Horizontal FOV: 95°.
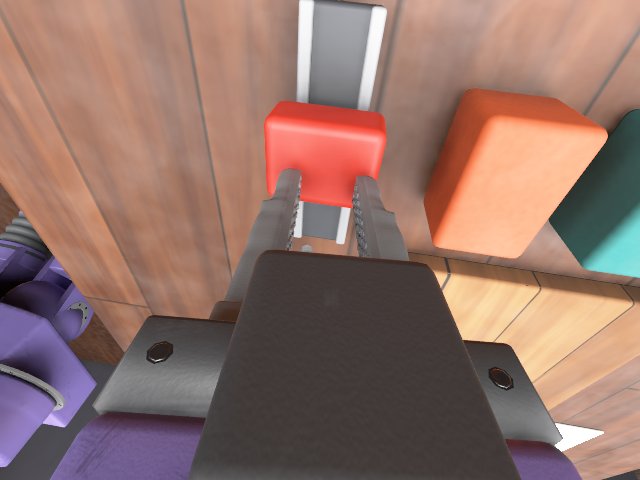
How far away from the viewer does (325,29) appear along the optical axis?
157mm

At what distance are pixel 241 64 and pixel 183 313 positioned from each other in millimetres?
341

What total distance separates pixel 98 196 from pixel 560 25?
384 millimetres

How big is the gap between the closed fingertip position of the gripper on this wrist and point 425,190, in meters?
0.11

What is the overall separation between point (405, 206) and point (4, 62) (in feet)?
1.07

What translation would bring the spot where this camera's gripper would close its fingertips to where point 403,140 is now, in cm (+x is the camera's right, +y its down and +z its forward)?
(5.7, -4.3, 5.1)

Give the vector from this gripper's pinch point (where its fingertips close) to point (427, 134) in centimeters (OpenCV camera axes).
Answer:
(7.3, -4.5, 4.6)

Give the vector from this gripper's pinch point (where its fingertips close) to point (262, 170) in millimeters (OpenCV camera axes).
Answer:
(-53, -28, 83)

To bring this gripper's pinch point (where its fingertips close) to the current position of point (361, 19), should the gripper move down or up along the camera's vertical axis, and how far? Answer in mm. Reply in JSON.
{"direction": "up", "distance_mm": 83}

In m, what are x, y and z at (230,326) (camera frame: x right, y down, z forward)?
(-0.019, 0.018, 0.063)

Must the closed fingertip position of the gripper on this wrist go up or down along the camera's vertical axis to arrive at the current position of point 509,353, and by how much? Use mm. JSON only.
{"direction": "down", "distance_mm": 55}

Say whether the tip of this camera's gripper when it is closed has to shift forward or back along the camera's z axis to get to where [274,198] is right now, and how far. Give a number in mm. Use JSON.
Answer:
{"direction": "back", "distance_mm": 35}

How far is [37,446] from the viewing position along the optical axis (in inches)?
88.96

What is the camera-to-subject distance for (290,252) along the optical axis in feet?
0.17

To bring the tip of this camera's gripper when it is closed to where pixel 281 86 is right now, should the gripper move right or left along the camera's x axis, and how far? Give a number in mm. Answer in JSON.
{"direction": "left", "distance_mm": 31}

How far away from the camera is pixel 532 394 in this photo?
0.187 ft

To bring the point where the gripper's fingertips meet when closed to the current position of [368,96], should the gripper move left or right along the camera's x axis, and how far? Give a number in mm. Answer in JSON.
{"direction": "right", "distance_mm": 24}

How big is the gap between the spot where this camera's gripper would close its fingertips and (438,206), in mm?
84

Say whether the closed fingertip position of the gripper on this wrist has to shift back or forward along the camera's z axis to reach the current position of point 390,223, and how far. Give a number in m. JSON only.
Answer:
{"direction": "back", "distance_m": 0.043}

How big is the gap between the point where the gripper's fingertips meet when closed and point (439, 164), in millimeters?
97
